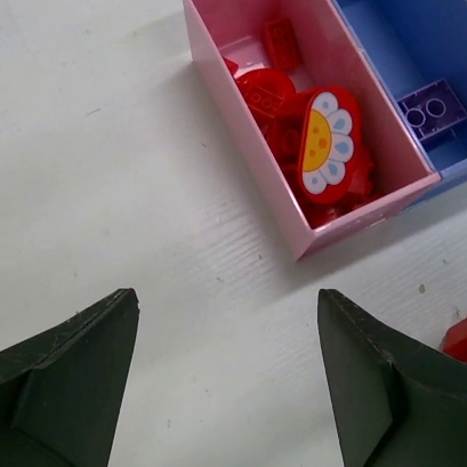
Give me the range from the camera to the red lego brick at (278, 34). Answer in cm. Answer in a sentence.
The camera is separated from the red lego brick at (278, 34) by 30.4 cm.

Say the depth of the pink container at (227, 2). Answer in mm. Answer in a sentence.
Relative to the camera, the pink container at (227, 2) sits at a depth of 279 mm.

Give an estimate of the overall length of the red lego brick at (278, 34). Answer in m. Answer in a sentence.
At full length, the red lego brick at (278, 34) measures close to 0.034 m.

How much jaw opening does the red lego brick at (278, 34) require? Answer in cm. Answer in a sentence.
Width-wise, the red lego brick at (278, 34) comes in at 2.1 cm.

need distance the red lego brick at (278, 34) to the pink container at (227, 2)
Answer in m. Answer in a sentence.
The segment joining the red lego brick at (278, 34) and the pink container at (227, 2) has a length of 0.043 m.

